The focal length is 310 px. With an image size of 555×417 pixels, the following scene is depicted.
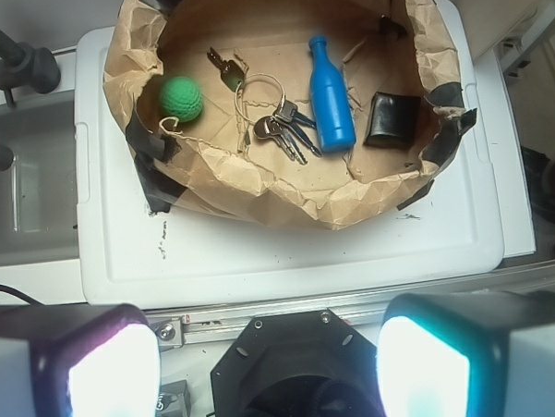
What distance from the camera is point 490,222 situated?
0.301 meters

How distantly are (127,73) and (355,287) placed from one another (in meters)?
0.259

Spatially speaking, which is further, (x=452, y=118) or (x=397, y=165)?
(x=397, y=165)

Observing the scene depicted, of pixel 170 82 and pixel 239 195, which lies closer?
pixel 239 195

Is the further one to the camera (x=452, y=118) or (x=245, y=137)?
(x=245, y=137)

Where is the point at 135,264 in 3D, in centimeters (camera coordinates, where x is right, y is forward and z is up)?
(-13.8, 28.5, -5.5)

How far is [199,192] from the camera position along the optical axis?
0.197m

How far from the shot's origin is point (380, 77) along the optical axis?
0.315 m

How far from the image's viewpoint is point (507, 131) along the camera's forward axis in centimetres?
31.9

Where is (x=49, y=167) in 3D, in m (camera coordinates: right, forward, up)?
(-0.244, 0.302, 0.044)

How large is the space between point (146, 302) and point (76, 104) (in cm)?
22.0

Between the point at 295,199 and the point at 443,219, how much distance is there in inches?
7.67

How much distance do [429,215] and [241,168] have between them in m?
0.209

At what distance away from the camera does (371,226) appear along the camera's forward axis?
296 mm

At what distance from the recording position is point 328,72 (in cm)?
29.0

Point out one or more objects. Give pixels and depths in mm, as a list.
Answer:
- blue bottle (330, 98): 286 mm
- black box (392, 120): 288 mm

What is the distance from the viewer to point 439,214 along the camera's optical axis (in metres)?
0.301

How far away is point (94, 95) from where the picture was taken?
304 millimetres
